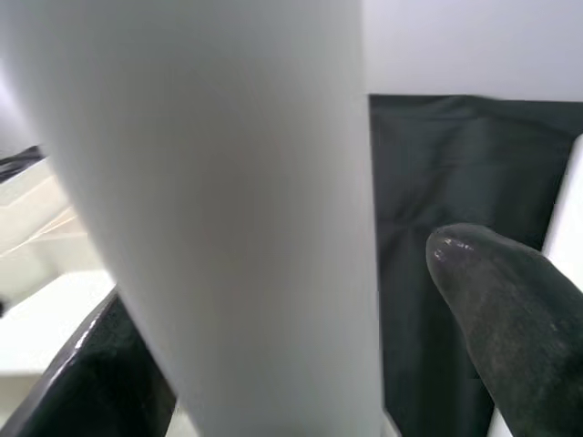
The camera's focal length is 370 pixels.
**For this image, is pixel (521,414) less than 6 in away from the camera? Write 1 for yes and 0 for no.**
1

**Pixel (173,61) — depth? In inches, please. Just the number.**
1.9

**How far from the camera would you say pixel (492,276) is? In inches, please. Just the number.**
2.8

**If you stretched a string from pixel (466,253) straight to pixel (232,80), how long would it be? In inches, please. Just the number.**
2.5

